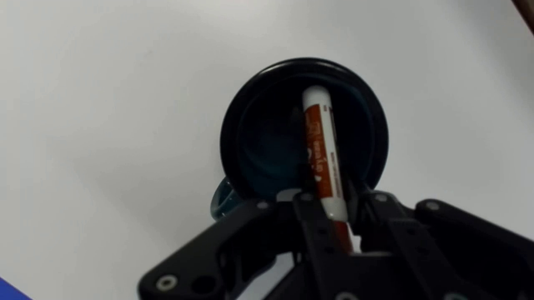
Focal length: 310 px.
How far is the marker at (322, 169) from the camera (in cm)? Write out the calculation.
True size ~ 1.4 cm
Edges: (312, 171), (339, 167)
Apparent size = sqrt((339 - 312)**2 + (171 - 167)**2) = 27 px
Distance from the camera = focal length * true size / apparent size = 310 * 1.4 / 27 = 16.1 cm
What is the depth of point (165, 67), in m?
0.251
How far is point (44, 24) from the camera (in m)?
0.235
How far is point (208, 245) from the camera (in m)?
0.097
